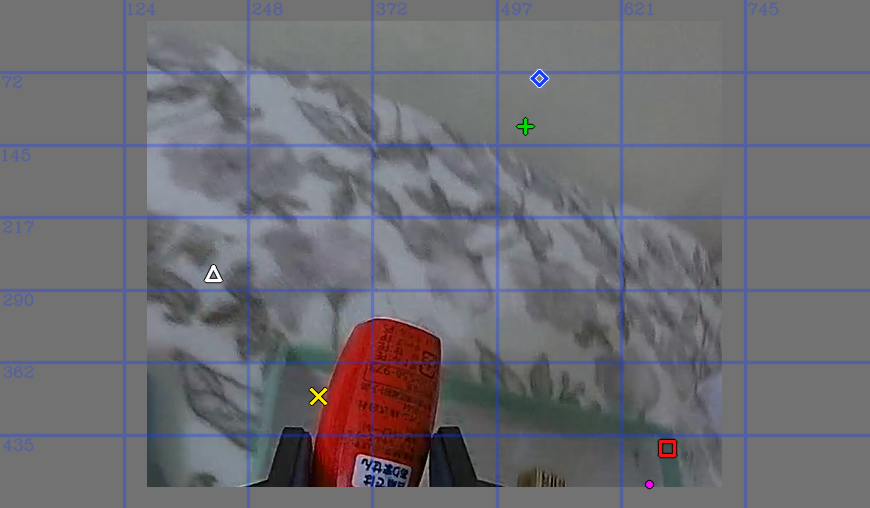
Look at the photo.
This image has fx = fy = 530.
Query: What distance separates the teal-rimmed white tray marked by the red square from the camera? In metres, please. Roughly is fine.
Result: 0.27 m
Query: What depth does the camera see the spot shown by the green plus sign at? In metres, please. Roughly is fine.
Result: 0.42 m
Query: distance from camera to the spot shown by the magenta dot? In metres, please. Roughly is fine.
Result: 0.27 m
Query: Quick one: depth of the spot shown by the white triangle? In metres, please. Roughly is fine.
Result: 0.21 m
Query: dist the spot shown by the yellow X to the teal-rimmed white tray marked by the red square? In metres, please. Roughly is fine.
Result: 0.20 m
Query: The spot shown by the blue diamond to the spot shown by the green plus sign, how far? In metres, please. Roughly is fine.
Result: 0.04 m
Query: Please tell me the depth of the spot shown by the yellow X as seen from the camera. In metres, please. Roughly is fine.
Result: 0.21 m
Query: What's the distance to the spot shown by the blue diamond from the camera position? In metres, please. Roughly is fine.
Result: 0.39 m
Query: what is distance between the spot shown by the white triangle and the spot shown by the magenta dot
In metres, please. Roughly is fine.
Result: 0.26 m
